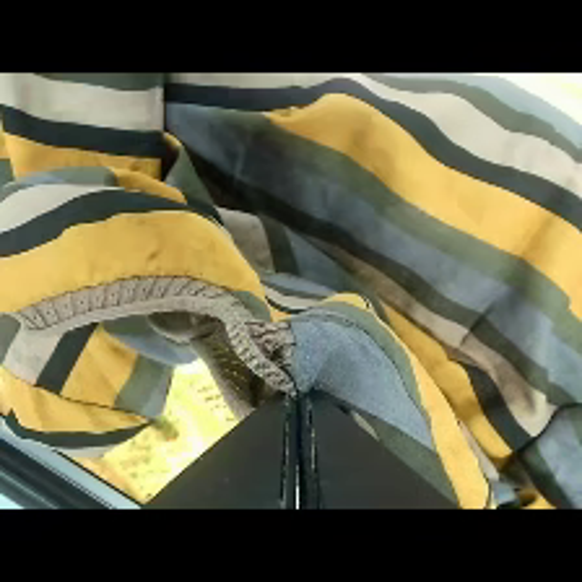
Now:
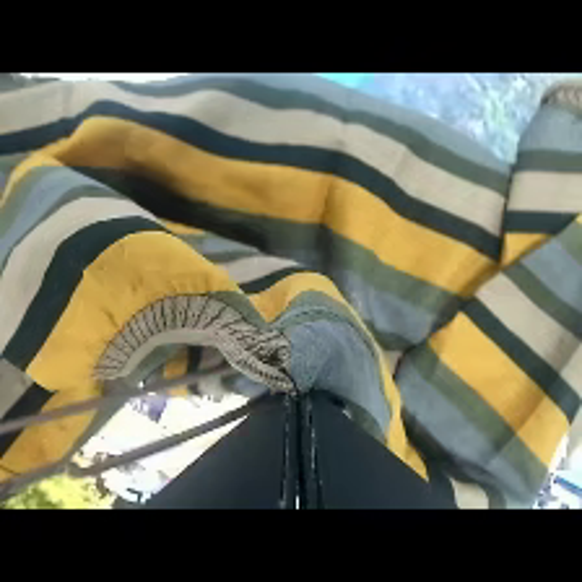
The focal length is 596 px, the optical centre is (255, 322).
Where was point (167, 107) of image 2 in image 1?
[407, 101]
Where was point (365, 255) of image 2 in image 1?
[559, 301]
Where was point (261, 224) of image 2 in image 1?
[462, 243]
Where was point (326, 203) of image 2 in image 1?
[533, 239]
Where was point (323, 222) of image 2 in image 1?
[524, 257]
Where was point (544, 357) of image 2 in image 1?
out of view
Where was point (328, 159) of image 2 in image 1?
[551, 194]
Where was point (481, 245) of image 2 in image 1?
out of view
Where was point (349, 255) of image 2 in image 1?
[543, 297]
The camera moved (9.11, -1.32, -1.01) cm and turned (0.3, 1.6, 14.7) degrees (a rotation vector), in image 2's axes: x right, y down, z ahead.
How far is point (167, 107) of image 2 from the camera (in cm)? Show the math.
Same point in image 1: (407, 101)
Lens distortion: small
With the camera's turn undone = (407, 101) rotated by (-0.3, -1.6, -14.7) degrees = (329, 77)
Parallax in x = 329 - 167 = 162 px
Pixels from centre = 329 - 255 = 74 px
Depth = (focal length * move right - pixels from centre * move ahead) / parallax = (596 * 9.11 - 74 * (-1.01)) / 162 = (5429.56 - (-74.74)) / 162 = 5504.3 / 162 = 34.0 cm
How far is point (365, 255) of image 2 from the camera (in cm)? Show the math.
Same point in image 1: (559, 301)
Lens distortion: small
With the camera's turn undone = (559, 301) rotated by (-0.3, -1.6, -14.7) degrees = (524, 231)
Parallax in x = 524 - 365 = 159 px
Pixels from centre = 524 - 255 = 269 px
Depth = (focal length * move right - pixels from centre * move ahead) / parallax = (596 * 9.11 - 269 * (-1.01)) / 159 = (5429.56 - (-271.69)) / 159 = 5701.25 / 159 = 35.9 cm
